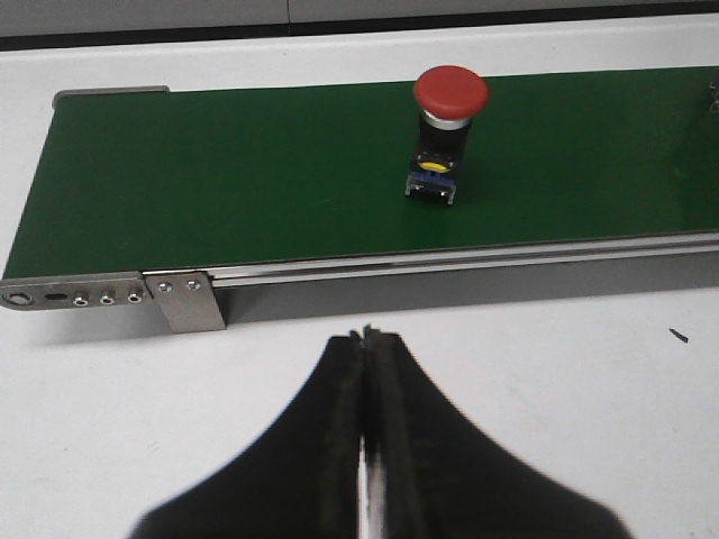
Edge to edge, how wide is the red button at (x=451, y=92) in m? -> about 0.038 meters
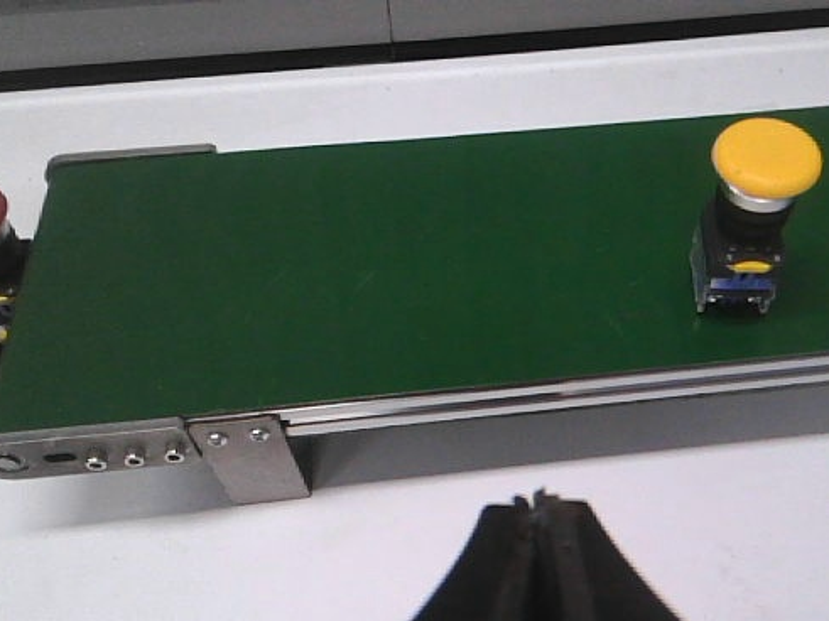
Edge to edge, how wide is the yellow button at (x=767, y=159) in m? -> about 0.039 meters
